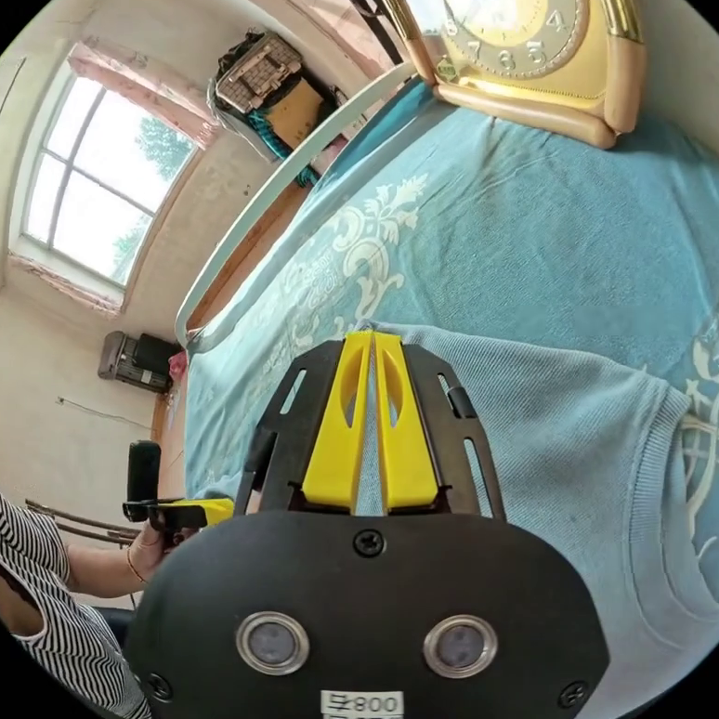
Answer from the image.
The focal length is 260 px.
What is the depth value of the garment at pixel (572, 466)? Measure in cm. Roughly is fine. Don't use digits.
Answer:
Twelve centimetres
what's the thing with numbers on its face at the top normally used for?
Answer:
telling the time
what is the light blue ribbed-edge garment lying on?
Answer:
It's lying on the bed, on top of a blue patterned sheet.
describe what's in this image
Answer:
A gripper with yellow fingers is at a light blue garment on a bed, in a room with a window and a person in a striped top holding another yellow-tipped device.
